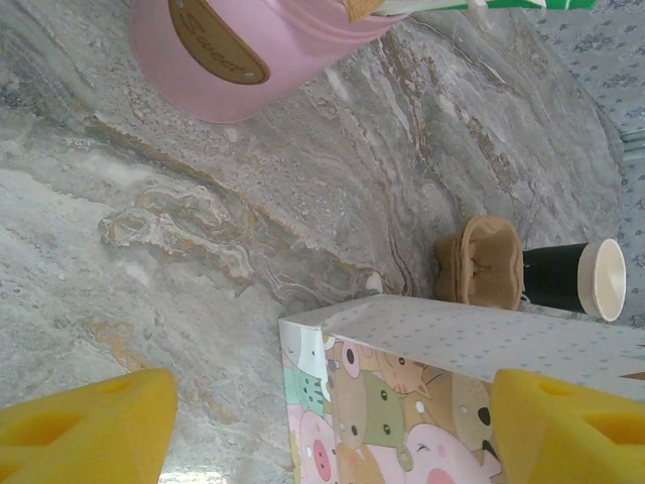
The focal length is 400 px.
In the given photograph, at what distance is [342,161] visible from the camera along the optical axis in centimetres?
34.5

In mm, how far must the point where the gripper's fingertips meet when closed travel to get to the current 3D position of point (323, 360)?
170

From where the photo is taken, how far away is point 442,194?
0.426 metres

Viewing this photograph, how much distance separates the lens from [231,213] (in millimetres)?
283

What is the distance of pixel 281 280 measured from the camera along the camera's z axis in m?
0.307

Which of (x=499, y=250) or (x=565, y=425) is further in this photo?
(x=499, y=250)

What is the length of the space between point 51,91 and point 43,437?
0.220 meters

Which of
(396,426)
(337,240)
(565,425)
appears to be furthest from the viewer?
(337,240)

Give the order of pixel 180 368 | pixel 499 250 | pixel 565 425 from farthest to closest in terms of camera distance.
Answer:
pixel 499 250 > pixel 180 368 > pixel 565 425

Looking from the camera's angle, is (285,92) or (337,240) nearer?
(285,92)

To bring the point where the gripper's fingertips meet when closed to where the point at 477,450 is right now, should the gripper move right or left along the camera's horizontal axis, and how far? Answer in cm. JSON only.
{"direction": "right", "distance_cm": 6.1}

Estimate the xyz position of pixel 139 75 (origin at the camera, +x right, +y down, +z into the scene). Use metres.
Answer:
(-0.119, -0.106, 0.249)

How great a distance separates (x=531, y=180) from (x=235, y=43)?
48.5 centimetres

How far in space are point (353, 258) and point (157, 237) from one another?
0.164 m

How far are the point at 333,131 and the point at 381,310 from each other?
6.29 inches

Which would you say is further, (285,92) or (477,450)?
(285,92)

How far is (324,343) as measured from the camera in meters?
0.254

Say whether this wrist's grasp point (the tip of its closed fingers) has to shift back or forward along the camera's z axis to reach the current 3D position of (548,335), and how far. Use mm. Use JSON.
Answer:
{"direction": "forward", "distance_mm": 107}

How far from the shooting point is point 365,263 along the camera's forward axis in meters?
0.358

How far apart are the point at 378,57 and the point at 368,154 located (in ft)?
0.316

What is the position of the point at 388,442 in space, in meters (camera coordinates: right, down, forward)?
(0.033, 0.106, 0.209)

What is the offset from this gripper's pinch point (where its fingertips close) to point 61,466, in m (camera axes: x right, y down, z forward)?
(-0.039, -0.003, -0.037)

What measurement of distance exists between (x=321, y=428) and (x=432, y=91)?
346mm

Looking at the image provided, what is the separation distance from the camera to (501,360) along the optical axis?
0.571 feet

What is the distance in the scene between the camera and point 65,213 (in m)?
0.224

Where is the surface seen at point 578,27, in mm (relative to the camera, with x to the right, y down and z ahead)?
(374, -319, 581)

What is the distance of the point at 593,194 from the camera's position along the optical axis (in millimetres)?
670
